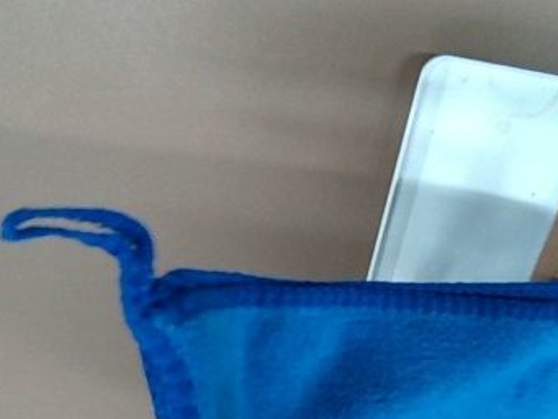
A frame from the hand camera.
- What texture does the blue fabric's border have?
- Ribbed stitching
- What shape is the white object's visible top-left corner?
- Rounded
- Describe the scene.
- A blue cloth with a hanging loop at its corner lies on a plain brownish-grey surface. A flat white object with a rounded corner sticks out from behind the cloth's top edge. A soft shadow falls across the surface and the white object.
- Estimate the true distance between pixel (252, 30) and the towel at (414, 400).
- approximately 19.9 cm
